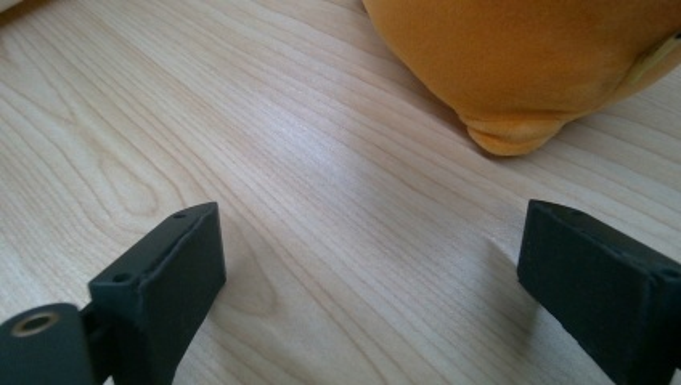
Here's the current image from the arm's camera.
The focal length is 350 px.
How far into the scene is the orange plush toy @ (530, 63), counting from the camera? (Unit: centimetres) About 8.3 centimetres.
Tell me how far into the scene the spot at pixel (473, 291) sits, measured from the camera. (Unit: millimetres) Around 98 millimetres.
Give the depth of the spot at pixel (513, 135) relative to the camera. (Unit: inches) Somewhere near 4.0 inches.
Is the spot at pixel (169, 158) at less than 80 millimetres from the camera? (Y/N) N
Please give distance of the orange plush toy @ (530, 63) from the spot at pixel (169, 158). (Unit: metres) Around 0.112 metres, point to point.
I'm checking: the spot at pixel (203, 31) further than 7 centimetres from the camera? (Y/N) Y
